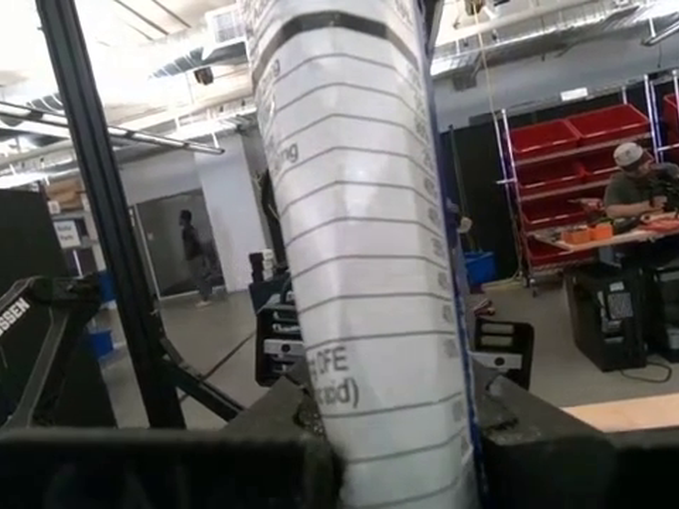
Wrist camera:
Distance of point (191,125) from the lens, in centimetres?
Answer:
454.2 cm.
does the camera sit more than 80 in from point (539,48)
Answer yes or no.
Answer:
Yes.
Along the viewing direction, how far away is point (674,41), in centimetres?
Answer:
412.7 cm.
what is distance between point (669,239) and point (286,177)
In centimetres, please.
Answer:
317.3 cm.
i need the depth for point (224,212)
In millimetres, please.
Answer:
4589 mm.
